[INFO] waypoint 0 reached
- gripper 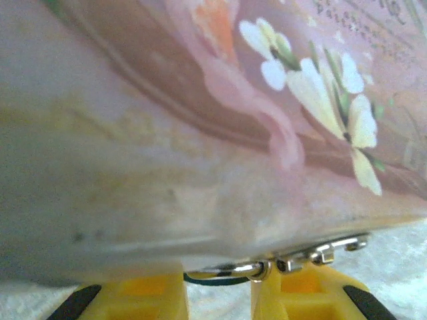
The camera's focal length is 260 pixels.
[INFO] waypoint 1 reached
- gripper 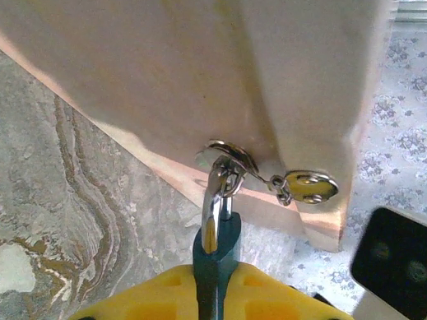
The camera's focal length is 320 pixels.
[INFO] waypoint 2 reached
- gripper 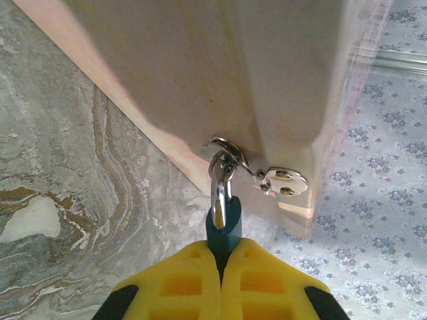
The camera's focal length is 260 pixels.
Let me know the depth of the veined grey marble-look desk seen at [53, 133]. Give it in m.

0.092

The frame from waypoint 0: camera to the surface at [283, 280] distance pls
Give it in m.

0.068

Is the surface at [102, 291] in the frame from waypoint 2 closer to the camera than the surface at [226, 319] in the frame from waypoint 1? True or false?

false

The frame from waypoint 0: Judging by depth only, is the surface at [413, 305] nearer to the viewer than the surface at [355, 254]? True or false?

false

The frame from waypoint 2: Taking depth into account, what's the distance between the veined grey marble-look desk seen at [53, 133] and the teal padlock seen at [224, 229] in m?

0.069

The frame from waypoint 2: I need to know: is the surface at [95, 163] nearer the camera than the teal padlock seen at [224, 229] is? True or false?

false

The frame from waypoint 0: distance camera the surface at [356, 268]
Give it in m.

0.260

